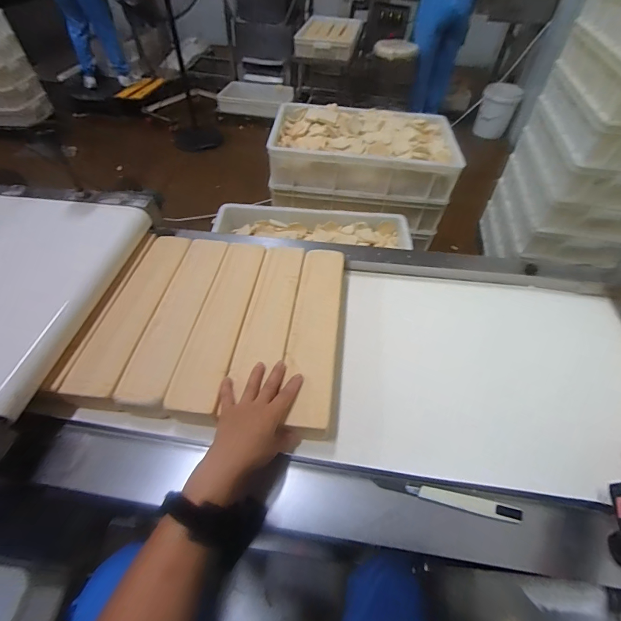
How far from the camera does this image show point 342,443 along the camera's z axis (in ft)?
2.04

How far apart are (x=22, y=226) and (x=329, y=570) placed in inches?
50.92

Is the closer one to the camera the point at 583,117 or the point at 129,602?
the point at 129,602

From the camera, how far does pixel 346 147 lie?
1167 mm

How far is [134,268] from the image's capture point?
0.66m

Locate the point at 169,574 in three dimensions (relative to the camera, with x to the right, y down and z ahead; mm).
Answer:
(-137, 257, 331)

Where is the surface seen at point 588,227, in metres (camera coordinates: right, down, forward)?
(1.106, -0.331, 1.358)

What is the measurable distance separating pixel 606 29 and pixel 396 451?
1.55 metres

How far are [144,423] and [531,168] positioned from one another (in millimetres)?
1818

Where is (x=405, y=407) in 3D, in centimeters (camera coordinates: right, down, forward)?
(18.2, 18.4, 65.0)

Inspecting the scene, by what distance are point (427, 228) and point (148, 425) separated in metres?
1.16

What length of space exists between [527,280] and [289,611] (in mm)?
1174

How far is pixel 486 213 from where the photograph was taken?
204.8cm

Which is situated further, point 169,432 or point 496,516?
point 169,432

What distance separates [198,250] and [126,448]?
1.209 ft

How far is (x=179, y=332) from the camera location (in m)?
0.56

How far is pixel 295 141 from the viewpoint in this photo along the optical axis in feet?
4.03

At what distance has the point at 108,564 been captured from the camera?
1.351ft

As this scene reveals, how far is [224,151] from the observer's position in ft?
8.24

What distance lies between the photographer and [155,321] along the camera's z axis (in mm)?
578

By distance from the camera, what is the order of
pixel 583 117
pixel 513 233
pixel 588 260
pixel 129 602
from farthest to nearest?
1. pixel 513 233
2. pixel 588 260
3. pixel 583 117
4. pixel 129 602

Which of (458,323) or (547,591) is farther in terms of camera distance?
(458,323)

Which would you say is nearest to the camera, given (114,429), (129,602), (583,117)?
(129,602)
